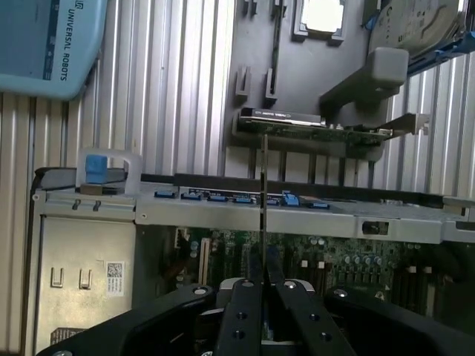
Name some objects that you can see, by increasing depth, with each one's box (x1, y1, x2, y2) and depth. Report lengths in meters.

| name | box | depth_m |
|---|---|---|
| open metal computer chassis | [22, 168, 475, 355] | 0.207 |
| silver hard drive | [370, 0, 468, 58] | 0.274 |
| green motherboard | [170, 228, 438, 314] | 0.370 |

